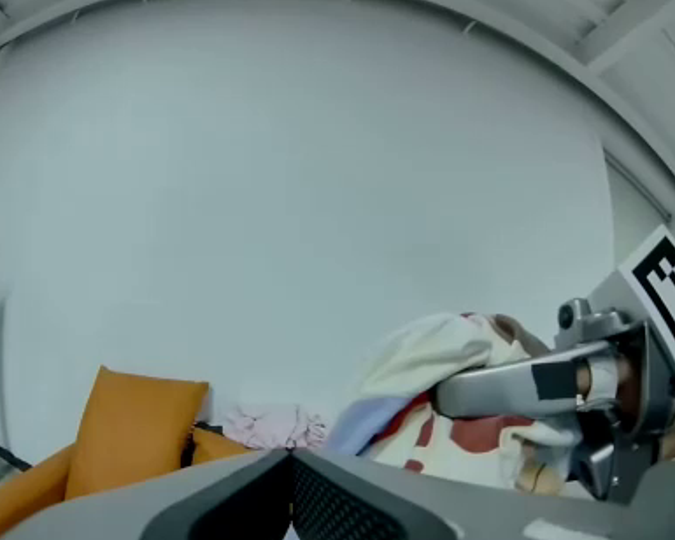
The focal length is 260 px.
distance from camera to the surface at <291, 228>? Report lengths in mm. 882 mm
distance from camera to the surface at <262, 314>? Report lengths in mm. 825 mm
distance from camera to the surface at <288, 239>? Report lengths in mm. 875 mm
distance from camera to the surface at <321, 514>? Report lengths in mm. 69 mm
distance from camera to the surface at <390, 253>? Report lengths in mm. 900 mm
